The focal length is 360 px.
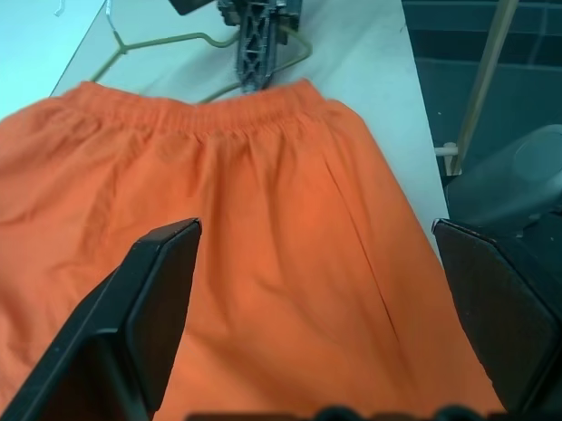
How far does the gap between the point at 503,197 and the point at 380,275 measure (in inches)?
11.56

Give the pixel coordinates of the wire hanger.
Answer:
(167,41)

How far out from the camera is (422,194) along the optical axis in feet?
0.81

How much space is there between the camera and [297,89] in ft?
0.93

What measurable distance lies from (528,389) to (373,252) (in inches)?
6.17

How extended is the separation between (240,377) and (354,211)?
0.401 feet

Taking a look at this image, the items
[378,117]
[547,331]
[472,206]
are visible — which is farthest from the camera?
[472,206]

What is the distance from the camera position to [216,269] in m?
0.23

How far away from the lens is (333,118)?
0.902 feet

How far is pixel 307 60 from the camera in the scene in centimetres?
34.7

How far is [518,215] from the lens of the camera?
407 mm

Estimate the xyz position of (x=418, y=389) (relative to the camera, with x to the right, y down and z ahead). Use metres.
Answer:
(0.071, 0.093, 0.181)

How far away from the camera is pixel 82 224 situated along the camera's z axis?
242mm

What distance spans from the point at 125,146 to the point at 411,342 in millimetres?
235

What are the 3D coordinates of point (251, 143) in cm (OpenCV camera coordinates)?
(-2.2, -5.0, 26.7)

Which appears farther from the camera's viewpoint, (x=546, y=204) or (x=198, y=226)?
(x=546, y=204)

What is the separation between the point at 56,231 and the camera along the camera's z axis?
246 millimetres

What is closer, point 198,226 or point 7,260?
point 198,226
